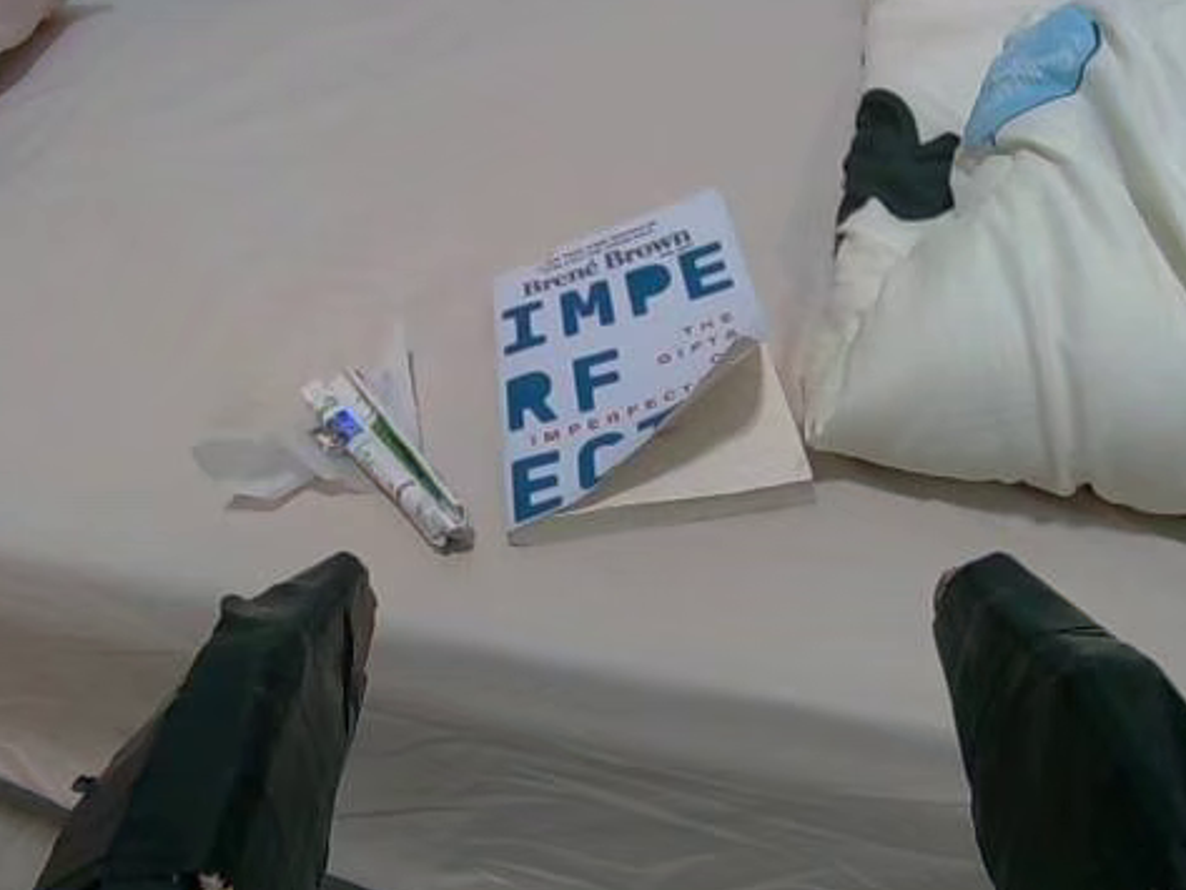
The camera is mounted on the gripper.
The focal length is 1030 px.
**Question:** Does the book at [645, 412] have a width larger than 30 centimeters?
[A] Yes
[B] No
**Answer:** B

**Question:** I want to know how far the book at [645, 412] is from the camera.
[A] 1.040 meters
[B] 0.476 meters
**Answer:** B

